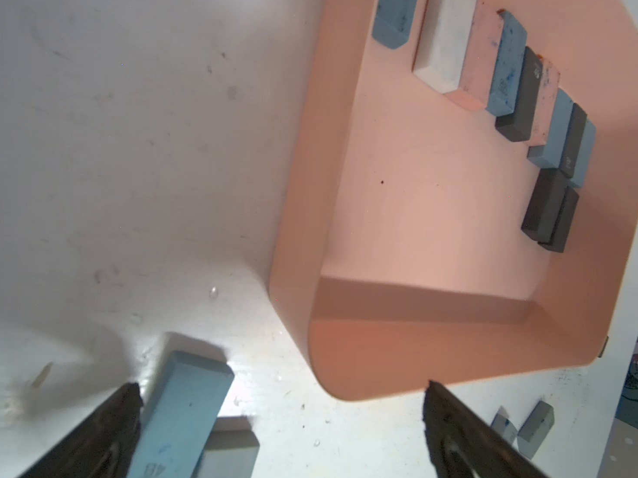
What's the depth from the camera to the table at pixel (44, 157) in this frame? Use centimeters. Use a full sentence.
Seen from the camera, the table at pixel (44, 157) lies at a depth of 7 centimeters.
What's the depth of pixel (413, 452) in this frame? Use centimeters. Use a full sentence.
Seen from the camera, pixel (413, 452) lies at a depth of 21 centimeters.
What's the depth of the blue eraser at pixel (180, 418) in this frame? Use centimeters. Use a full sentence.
Seen from the camera, the blue eraser at pixel (180, 418) lies at a depth of 10 centimeters.
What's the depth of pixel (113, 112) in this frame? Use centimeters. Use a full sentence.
Seen from the camera, pixel (113, 112) lies at a depth of 8 centimeters.
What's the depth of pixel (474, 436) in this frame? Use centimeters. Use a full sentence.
Seen from the camera, pixel (474, 436) lies at a depth of 8 centimeters.
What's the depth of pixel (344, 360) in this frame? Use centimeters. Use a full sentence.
Seen from the camera, pixel (344, 360) lies at a depth of 12 centimeters.
